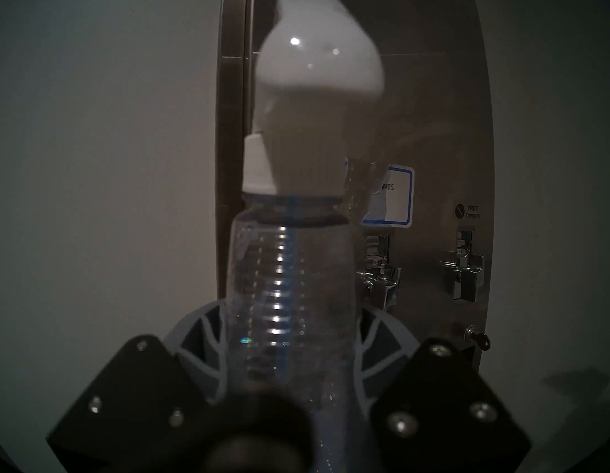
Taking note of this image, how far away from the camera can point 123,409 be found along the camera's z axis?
0.178 feet

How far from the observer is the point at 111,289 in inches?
8.34

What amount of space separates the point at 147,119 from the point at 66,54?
0.097m

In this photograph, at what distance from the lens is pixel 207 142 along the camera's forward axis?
0.232 meters

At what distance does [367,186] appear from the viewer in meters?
0.243

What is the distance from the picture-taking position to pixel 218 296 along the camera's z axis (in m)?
0.245

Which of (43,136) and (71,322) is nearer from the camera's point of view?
(43,136)

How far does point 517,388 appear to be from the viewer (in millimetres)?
468

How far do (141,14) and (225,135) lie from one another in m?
0.141

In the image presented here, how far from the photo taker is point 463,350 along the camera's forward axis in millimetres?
324

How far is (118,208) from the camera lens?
209mm

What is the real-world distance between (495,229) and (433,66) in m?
0.272

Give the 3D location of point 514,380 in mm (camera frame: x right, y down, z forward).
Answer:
(406, 281, 462)

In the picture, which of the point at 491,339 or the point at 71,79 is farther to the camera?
the point at 491,339

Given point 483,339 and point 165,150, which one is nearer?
point 165,150

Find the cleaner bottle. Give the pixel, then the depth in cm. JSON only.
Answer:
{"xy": [284, 284], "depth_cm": 7.7}

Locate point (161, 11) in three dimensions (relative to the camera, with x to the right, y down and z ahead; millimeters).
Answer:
(-130, -206, 201)

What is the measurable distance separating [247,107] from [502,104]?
17.55 inches
